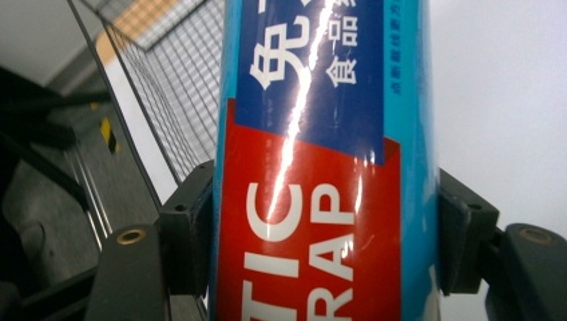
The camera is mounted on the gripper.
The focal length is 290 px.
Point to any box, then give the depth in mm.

[321, 166], 61 millimeters

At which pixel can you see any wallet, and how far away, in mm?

not found

